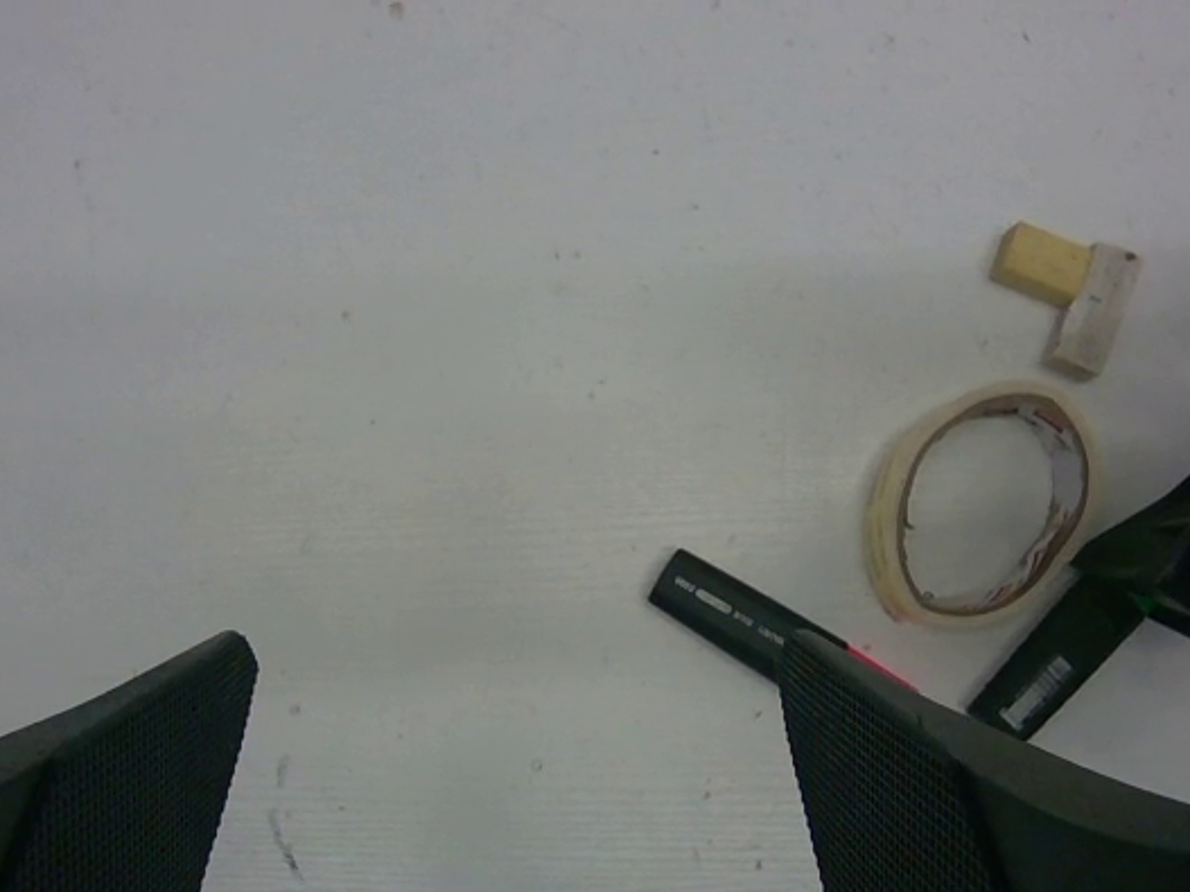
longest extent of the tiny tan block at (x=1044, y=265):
0.037 m
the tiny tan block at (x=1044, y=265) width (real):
0.024 m
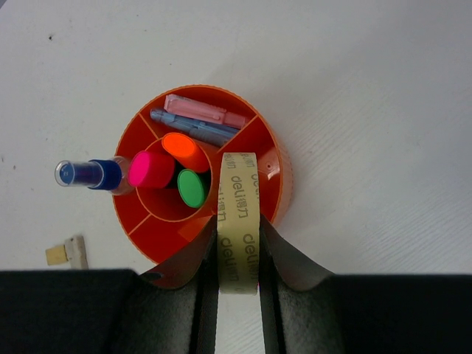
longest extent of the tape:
0.071 m
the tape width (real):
0.018 m
